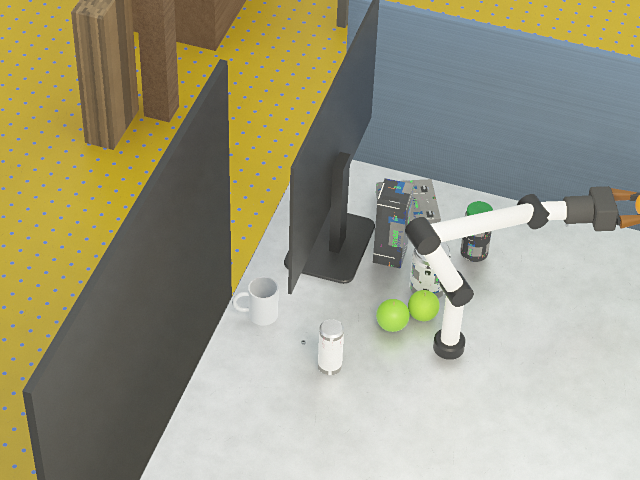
Find the distance between the monitor at pixel (331, 171) and the can at pixel (330, 347).
[a] 0.41m
[b] 0.19m
=> [a] 0.41m
How far off is the mug at pixel (260, 301) from whoever took this picture?
[a] 1.77m
[b] 3.54m
=> [b] 3.54m
So how far away from us is the can at pixel (330, 347) in this picture?
[a] 1.96m
[b] 3.43m
[c] 6.01m
=> [b] 3.43m
What's nearer the camera in this picture, the box at pixel (392, 222) or the surface at (44, 110)?
[a] the box at pixel (392, 222)
[b] the surface at (44, 110)
=> [a] the box at pixel (392, 222)
Along the optical axis, what's the offset from the surface at (444, 341) to the surface at (413, 13)?
[a] 0.54m
[b] 0.28m
=> [a] 0.54m
